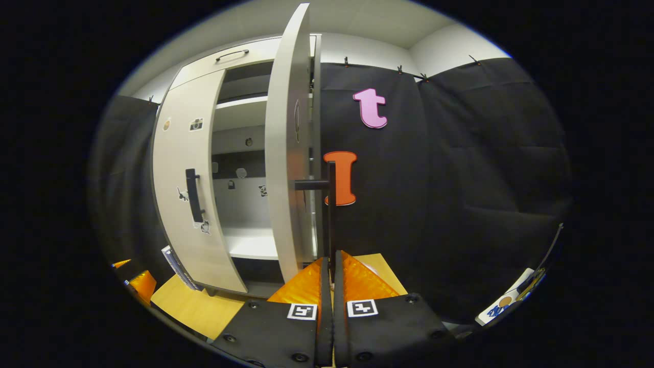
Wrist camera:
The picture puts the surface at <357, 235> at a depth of 91 centimeters.
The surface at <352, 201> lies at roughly 88 centimeters from the camera.
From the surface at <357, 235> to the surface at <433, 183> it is 61 centimeters.
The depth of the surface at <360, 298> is 7 centimeters.
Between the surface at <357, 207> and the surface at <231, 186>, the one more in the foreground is the surface at <231, 186>.
